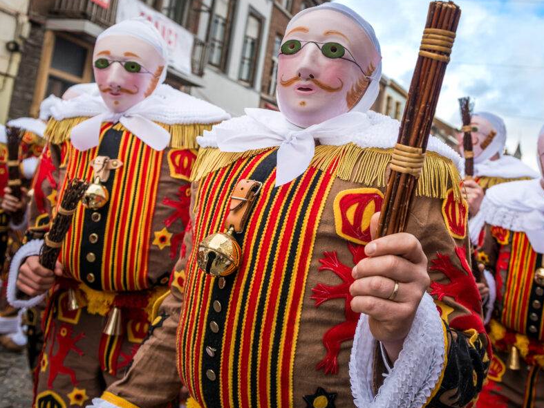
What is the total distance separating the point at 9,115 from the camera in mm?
10729

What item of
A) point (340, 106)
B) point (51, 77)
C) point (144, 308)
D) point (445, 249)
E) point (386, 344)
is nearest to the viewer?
point (386, 344)

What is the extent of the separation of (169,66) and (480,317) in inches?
499

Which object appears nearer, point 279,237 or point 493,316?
point 279,237

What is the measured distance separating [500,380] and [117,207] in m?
2.28

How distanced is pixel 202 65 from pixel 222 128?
14.2 m

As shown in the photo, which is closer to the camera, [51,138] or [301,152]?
[301,152]

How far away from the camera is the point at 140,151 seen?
277 cm

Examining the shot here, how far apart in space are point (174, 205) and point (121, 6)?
35.6 feet

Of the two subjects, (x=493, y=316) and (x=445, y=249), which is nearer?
(x=445, y=249)

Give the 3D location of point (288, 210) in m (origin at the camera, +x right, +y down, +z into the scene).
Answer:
(0.05, 0.02, 1.49)

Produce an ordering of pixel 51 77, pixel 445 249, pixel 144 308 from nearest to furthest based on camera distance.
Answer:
pixel 445 249 < pixel 144 308 < pixel 51 77

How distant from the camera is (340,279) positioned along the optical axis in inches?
56.0

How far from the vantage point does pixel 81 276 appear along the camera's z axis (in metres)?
2.71

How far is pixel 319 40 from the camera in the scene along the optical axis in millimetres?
1634

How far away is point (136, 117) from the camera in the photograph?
2832 mm

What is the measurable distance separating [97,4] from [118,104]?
10.1 meters

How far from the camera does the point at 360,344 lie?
120 centimetres

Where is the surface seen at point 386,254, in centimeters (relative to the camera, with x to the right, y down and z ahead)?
(21, 9, 101)

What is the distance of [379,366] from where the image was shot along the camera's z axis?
4.03 ft

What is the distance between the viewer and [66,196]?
2.44m

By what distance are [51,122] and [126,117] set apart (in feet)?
1.86

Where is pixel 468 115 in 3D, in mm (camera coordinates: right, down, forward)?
(1199, -543, 3312)
